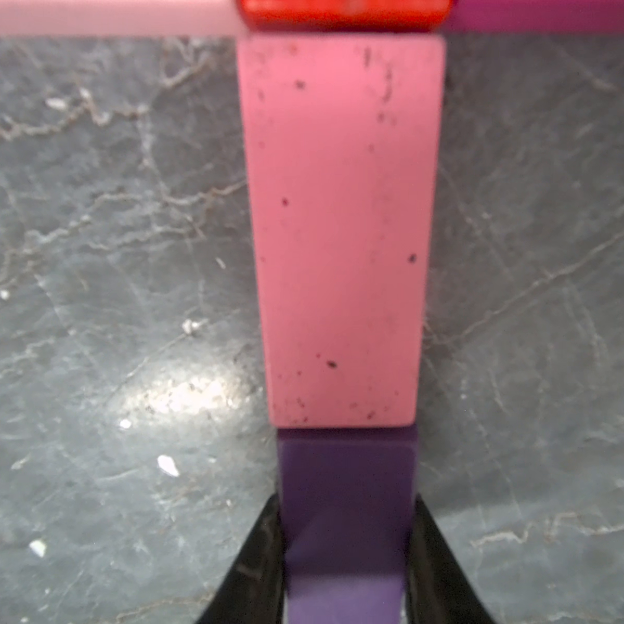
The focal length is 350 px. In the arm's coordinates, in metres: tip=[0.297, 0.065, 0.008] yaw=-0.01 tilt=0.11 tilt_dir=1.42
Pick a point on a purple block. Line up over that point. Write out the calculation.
Purple block: at (348, 471)
Going straight down, the gripper lands at: (351, 512)
Gap right in the picture: about -0.001 m
Gap up in the picture: about 0.028 m
Picture right, in the arm's axes = (cos(yaw), sin(yaw)) = (cos(-0.01), sin(-0.01)) = (1.000, -0.010)
Picture up, in the arm's axes = (-sin(yaw), cos(yaw)) = (0.010, 1.000)
Move = gap right * picture right + gap up * picture up = -0.001 * (1.000, -0.010) + 0.028 * (0.010, 1.000) = (-0.001, 0.028) m
New position = tip + move = (0.297, 0.065) + (-0.001, 0.028) = (0.296, 0.093) m
Distance to move = sqrt((-0.001)^2 + 0.028^2) = 0.028 m
Lined up to begin with (within 0.02 m)? 0.028 >= 0.02, so no
